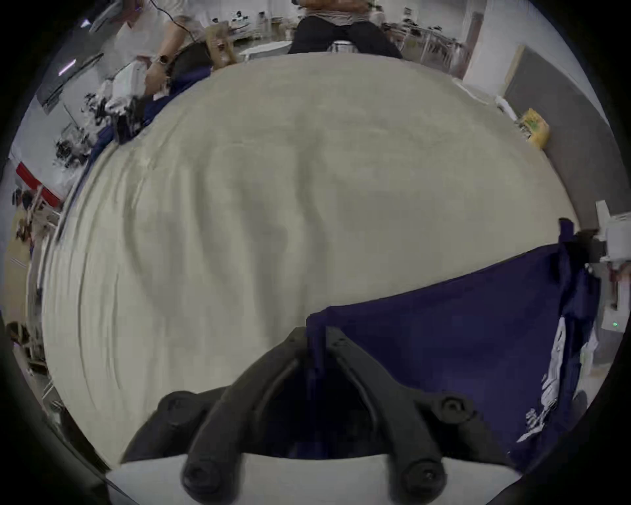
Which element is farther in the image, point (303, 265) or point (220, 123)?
point (220, 123)

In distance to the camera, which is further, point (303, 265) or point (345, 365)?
point (303, 265)

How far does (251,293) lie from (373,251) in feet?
0.33

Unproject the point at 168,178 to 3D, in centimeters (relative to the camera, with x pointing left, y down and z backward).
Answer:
(20.1, -10.2, -19.1)

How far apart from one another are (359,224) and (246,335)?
0.13 meters

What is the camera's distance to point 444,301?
0.13 m

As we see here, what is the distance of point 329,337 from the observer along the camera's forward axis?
0.293ft

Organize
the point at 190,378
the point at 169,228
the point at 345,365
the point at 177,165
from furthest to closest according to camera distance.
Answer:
the point at 177,165
the point at 169,228
the point at 190,378
the point at 345,365

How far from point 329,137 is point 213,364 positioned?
0.26m

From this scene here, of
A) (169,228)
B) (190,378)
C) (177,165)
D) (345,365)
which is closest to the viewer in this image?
(345,365)

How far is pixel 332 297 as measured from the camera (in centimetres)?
13.6

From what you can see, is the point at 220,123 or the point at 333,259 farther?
the point at 220,123

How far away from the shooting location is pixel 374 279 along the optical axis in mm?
139

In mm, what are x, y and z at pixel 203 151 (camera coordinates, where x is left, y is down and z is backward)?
(154, -139, -202)

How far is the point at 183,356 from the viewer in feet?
0.39

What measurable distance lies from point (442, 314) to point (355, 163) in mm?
163

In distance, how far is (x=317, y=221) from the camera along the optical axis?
0.512ft

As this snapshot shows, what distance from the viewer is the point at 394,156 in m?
0.18

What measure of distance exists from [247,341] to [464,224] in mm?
228

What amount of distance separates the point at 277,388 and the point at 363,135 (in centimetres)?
24.8

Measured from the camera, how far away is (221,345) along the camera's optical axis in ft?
0.41

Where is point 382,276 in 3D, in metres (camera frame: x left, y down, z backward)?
(-0.052, 0.018, -0.139)

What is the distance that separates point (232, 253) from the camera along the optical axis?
0.490 ft
